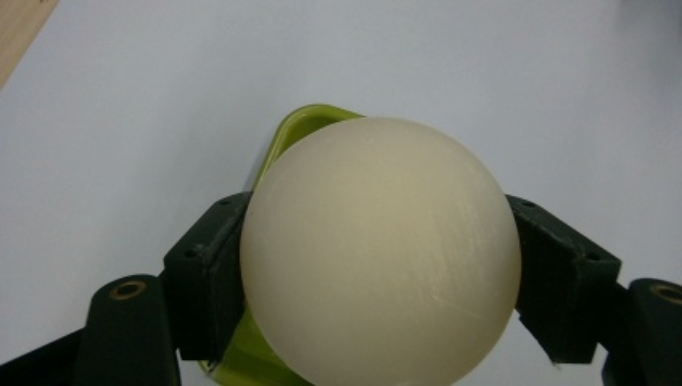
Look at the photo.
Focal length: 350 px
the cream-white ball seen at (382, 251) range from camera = 7.1 cm.
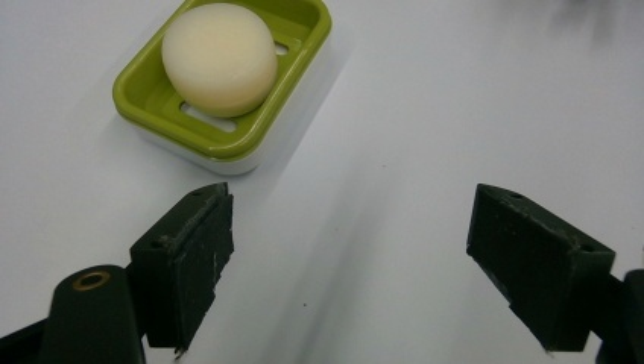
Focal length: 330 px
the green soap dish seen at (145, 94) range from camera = 20.1 cm.
